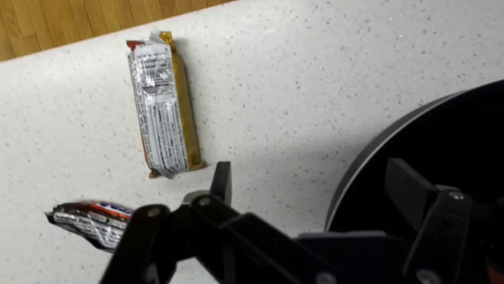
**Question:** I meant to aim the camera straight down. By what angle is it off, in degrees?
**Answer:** 12 degrees

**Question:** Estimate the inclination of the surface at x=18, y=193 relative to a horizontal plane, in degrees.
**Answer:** 0 degrees

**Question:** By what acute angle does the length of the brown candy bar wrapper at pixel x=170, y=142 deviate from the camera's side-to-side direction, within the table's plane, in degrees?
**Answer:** 84 degrees

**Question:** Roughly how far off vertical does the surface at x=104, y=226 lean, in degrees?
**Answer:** 50 degrees

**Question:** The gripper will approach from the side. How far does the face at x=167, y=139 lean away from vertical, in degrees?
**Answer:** 84 degrees

